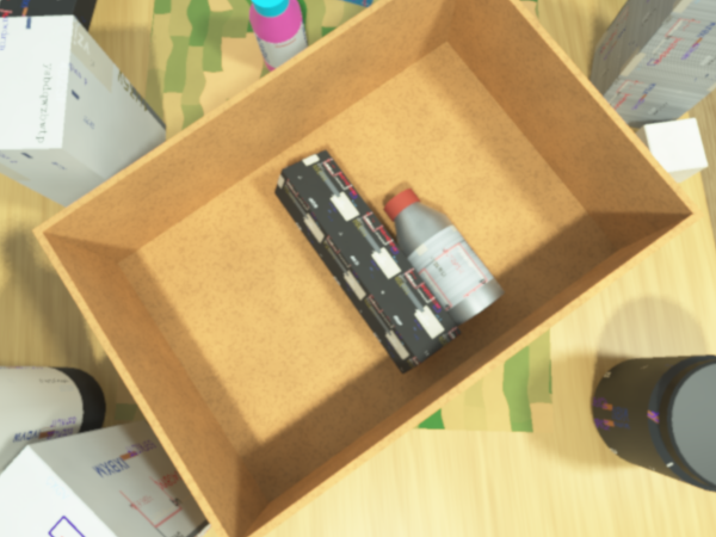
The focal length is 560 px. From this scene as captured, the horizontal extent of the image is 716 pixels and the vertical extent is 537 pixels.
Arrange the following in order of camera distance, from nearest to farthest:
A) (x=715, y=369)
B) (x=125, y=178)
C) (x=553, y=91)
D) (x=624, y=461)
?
(x=715, y=369), (x=125, y=178), (x=553, y=91), (x=624, y=461)

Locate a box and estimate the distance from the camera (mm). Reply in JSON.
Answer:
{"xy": [53, 106], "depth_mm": 352}

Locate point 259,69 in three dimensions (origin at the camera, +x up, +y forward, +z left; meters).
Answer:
(0.191, 0.537, 0.095)

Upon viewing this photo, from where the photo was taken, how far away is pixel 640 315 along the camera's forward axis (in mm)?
485

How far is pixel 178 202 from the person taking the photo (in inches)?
18.71

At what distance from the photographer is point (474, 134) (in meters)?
0.515

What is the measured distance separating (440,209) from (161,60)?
0.307 meters

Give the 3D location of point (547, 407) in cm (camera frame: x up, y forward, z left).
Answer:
(-11.7, 47.3, -15.9)

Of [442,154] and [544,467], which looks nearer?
[544,467]

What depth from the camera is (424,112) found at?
52.1 centimetres

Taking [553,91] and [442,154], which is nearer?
[553,91]

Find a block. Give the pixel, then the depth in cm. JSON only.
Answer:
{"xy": [676, 147], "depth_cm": 46.7}

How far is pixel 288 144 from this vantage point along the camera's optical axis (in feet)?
1.680

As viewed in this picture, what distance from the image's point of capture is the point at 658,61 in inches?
16.40

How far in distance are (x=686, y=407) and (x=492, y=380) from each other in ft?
0.508

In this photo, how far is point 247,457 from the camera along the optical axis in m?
0.470

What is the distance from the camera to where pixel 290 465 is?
1.534 ft

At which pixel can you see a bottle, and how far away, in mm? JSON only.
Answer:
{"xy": [277, 24], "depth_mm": 461}

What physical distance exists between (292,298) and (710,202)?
136.1 cm

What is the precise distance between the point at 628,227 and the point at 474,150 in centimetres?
14.6
